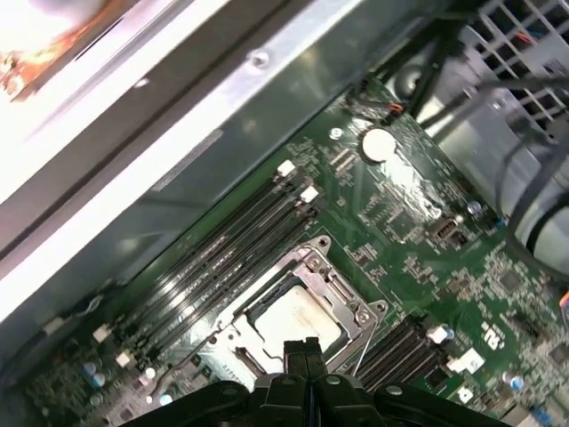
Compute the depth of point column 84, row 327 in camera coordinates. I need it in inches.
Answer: around 8.8 in
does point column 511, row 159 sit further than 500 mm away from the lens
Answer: no
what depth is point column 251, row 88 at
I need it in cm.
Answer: around 7.5 cm
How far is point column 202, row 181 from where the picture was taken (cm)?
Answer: around 15.6 cm
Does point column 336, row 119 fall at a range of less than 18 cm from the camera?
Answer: no
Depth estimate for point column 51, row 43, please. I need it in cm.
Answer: around 23.6 cm
